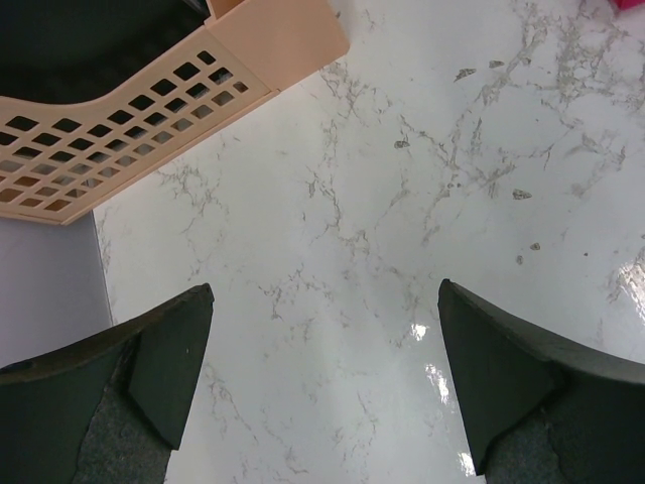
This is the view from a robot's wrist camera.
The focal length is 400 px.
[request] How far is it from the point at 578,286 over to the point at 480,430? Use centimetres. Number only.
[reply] 16
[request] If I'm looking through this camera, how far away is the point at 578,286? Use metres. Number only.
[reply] 0.23
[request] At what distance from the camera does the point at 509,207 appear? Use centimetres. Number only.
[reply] 25
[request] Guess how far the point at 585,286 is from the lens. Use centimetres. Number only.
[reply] 23
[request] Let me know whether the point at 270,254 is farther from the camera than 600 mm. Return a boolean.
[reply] False
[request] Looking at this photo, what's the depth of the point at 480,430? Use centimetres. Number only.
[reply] 11
